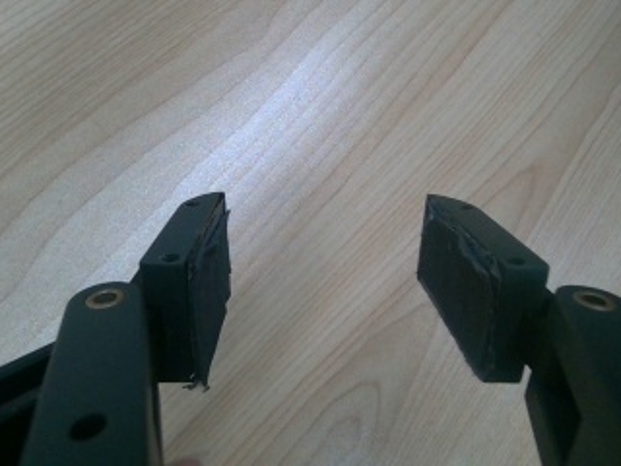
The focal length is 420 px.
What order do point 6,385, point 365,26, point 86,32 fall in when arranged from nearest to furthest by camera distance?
point 6,385, point 86,32, point 365,26

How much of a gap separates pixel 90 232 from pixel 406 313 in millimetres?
116

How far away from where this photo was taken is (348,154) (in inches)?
6.62

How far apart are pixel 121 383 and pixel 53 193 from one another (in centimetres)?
11.2

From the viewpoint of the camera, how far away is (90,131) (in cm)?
15.0

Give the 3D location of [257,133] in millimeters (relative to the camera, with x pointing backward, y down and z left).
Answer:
(-163, -39, 21)

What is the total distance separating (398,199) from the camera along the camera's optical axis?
0.168m

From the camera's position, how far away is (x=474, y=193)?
0.175 metres

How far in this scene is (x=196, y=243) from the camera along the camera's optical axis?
0.278 ft

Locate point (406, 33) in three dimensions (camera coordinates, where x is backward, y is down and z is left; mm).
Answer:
(-189, -89, -43)

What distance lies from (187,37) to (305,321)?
12.1 cm

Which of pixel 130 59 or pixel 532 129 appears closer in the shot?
pixel 130 59

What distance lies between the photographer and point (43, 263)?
136mm

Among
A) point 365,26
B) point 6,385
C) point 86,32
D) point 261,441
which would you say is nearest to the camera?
point 6,385

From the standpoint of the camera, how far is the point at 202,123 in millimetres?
159

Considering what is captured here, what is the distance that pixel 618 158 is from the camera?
19.6cm

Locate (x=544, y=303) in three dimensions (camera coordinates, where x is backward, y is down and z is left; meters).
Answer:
(-0.076, 0.013, -0.042)

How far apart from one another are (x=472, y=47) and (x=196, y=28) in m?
0.124

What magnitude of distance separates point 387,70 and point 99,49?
4.59 inches

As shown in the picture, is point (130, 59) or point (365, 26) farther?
point (365, 26)

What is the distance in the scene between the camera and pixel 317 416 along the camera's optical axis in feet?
0.462

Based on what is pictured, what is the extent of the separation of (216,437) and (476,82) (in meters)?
0.179

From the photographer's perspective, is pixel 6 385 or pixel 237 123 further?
pixel 237 123
